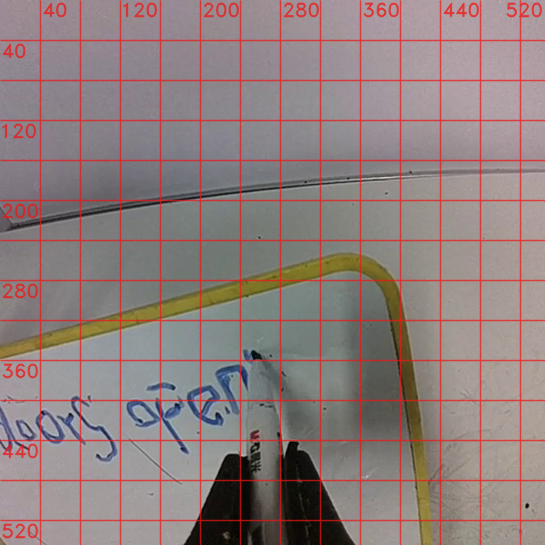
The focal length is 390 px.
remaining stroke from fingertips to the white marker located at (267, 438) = 0.006 m.
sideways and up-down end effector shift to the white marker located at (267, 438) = Left by 0.002 m, up by 0.007 m.
